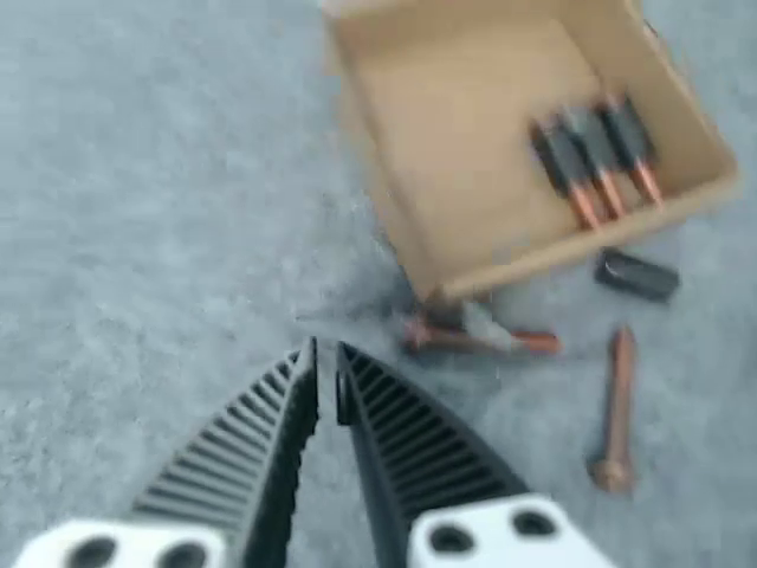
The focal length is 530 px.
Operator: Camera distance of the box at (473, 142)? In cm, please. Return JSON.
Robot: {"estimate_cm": 27.5}
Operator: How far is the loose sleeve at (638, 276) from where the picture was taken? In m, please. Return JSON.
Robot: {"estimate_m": 0.250}
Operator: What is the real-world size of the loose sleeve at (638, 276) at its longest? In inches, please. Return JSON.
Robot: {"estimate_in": 1.5}
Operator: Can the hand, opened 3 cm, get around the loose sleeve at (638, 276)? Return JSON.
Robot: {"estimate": true}
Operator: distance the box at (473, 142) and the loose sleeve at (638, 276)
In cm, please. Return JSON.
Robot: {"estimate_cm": 10.3}
